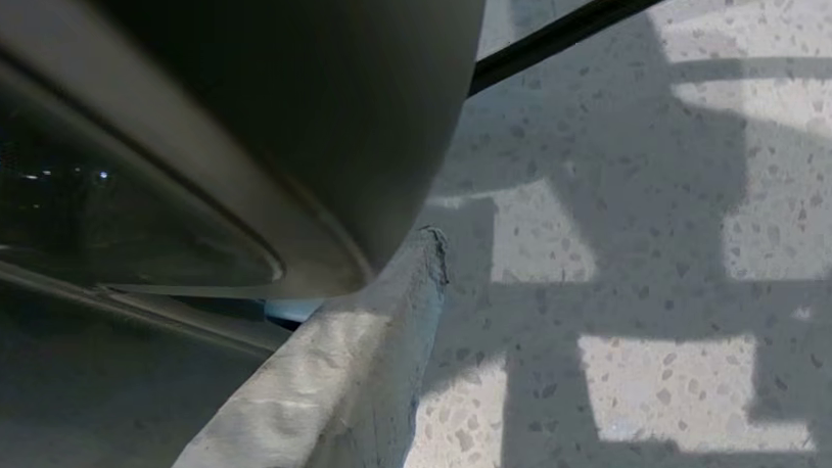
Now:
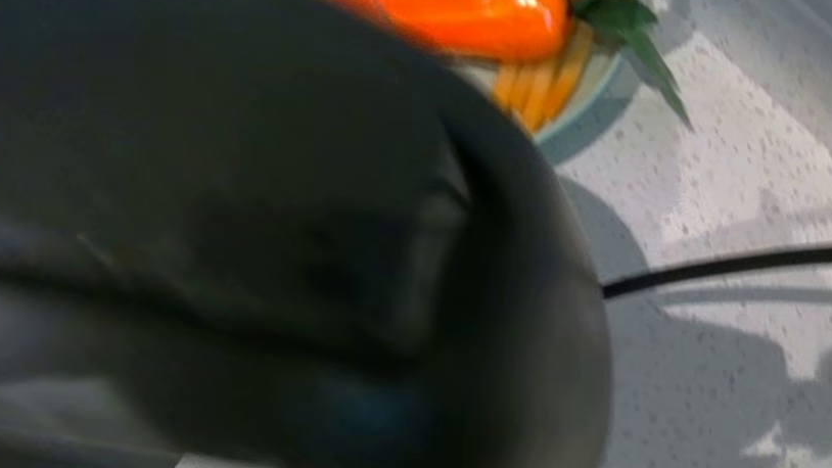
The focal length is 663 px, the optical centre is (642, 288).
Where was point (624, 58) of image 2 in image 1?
out of view
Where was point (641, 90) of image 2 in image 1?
out of view
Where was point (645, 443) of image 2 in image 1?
[672, 296]
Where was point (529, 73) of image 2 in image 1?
out of view
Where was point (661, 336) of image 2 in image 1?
[697, 142]
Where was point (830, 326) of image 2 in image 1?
out of view
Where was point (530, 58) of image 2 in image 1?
out of view
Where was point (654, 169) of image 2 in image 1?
out of view
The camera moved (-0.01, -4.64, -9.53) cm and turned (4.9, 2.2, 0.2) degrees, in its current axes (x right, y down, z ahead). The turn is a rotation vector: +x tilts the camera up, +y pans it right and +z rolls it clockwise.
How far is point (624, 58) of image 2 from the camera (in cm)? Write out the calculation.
In image 1: out of view, so can't triangulate
Depth by eye ~ 33.1 cm
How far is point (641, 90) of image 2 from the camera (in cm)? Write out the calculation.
In image 1: out of view, so can't triangulate
Depth by eye ~ 33.1 cm
